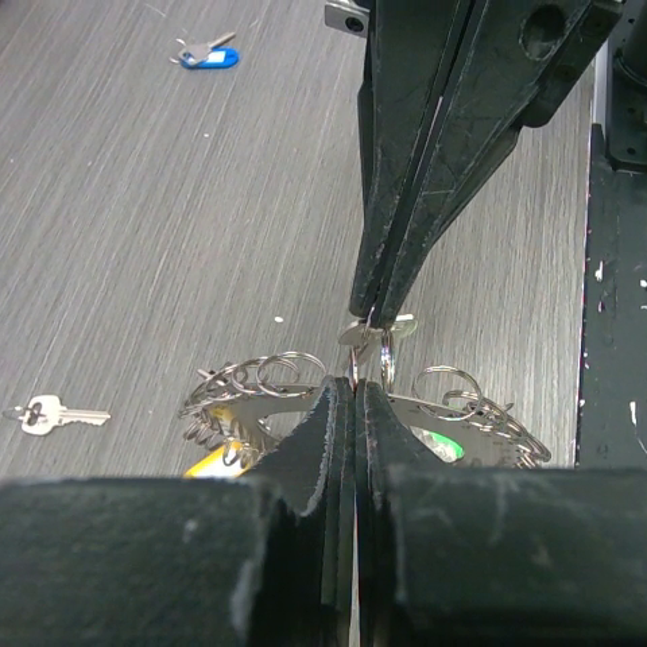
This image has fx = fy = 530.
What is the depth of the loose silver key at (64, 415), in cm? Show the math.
True size ~ 5.5 cm
Edges: (20, 415), (109, 415)
Apparent size = 109 - 20 = 89 px
Depth = focal length * true size / apparent size = 530 * 5.5 / 89 = 32.8 cm
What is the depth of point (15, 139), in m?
0.413
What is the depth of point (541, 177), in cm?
37.7
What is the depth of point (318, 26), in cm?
45.4
